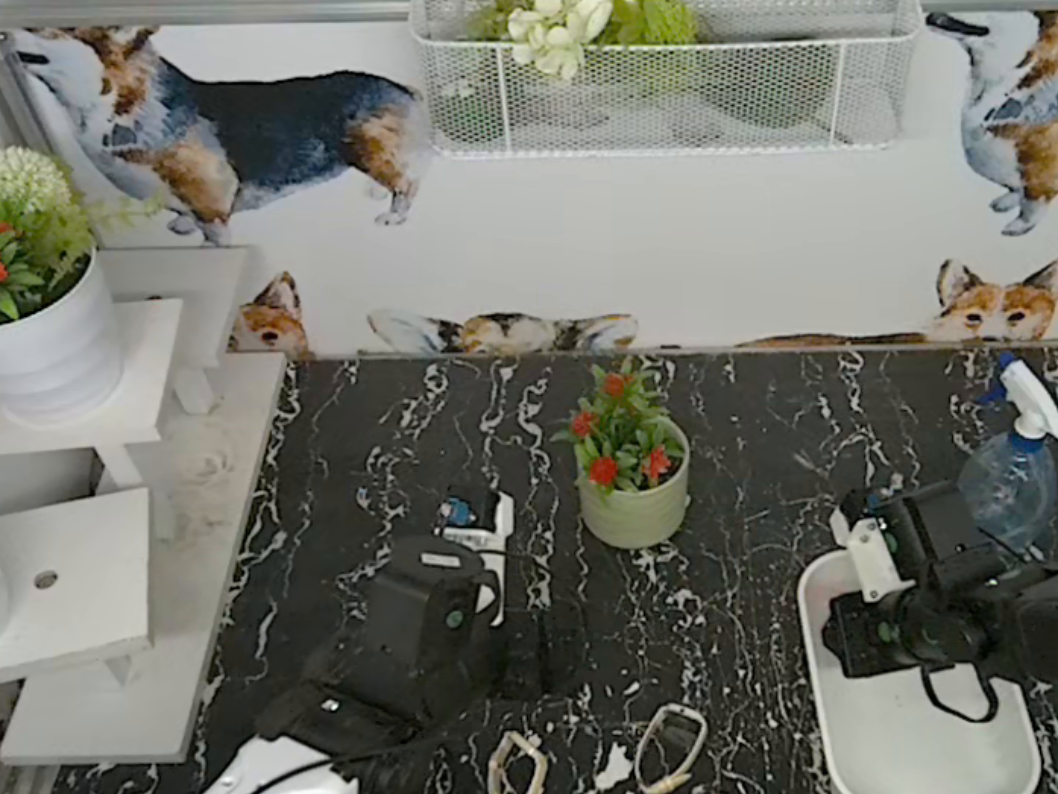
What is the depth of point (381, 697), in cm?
65.4
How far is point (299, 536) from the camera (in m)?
1.093
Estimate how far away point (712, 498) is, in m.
1.118
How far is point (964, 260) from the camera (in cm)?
120.8
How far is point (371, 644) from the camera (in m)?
0.651
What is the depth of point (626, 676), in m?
0.997
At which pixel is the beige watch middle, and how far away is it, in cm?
(668, 747), 94.8 cm
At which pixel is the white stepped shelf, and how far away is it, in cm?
(176, 313), 95.9 cm
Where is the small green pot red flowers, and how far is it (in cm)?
(632, 454), 100.2 cm
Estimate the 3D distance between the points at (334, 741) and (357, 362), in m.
0.714
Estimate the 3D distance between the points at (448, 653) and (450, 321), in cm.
65.7
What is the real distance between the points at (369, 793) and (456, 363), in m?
0.701
